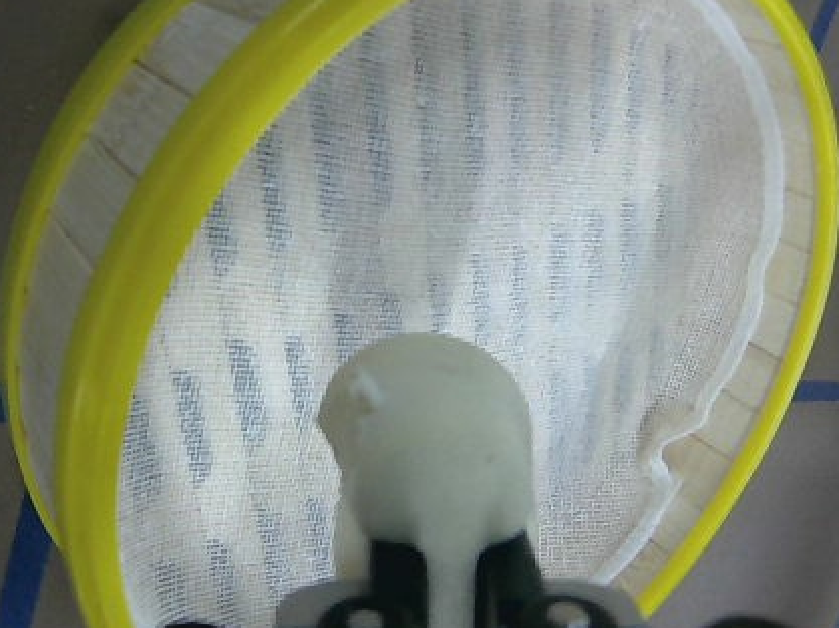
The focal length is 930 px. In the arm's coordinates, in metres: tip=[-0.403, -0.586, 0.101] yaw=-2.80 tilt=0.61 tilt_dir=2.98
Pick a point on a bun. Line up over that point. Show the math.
Bun: at (437, 437)
Going straight down, the gripper lands at: (266, 365)
Error right in the image ≈ -0.003 m
Error up in the image ≈ 0.024 m, ignoring height (the point only appears below the landing spot because of the viewpoint)
Image right, in the arm's axes = (cos(yaw), sin(yaw)) = (cos(-2.80), sin(-2.80)) = (-0.942, -0.335)
Image up, in the arm's axes = (-sin(yaw), cos(yaw)) = (0.335, -0.942)
Move = error right * image right + error up * image up = -0.003 * (-0.942, -0.335) + 0.024 * (0.335, -0.942) = (0.011, -0.022) m
New position = tip + move = (-0.403, -0.586) + (0.011, -0.022) = (-0.392, -0.608) m
Distance to move = sqrt(0.011^2 + (-0.022)^2) = 0.025 m
Lined up already (within 0.02 m)? 0.025 >= 0.02, so no
